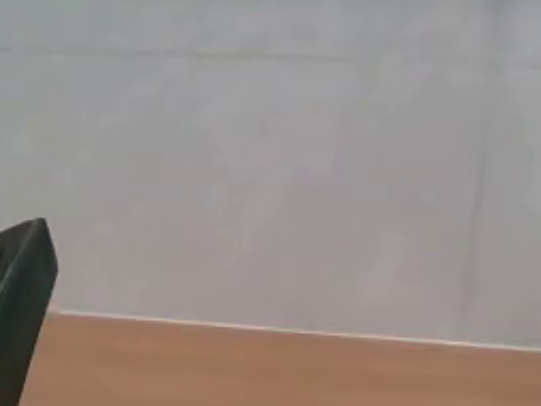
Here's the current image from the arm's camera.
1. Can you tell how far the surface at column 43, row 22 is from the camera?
98.3 cm.
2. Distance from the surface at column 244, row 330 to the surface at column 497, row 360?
37.0 cm.
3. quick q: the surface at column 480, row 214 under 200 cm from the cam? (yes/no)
Yes.
